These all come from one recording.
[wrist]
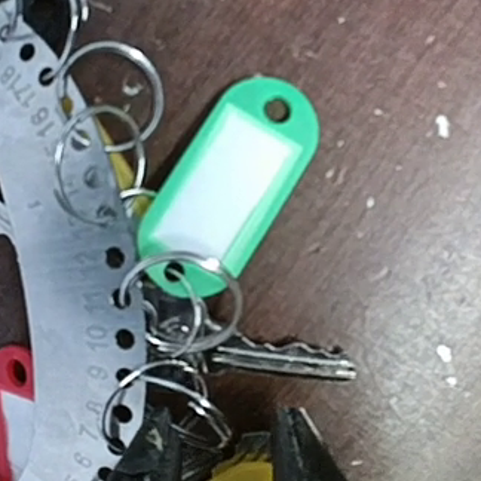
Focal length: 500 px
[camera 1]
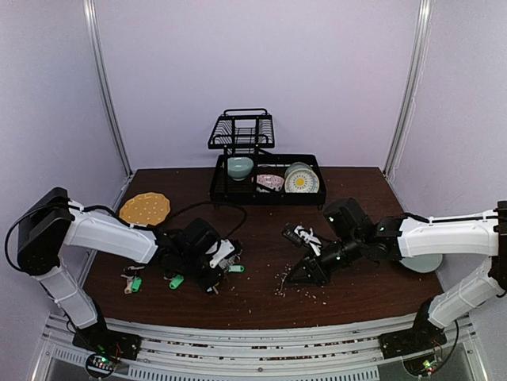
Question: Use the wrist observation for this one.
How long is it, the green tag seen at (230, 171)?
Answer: ~1.6 inches

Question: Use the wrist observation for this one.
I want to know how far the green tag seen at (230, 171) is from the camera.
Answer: ~3.9 inches

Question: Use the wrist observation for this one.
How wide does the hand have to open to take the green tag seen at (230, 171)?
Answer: ~0.9 inches

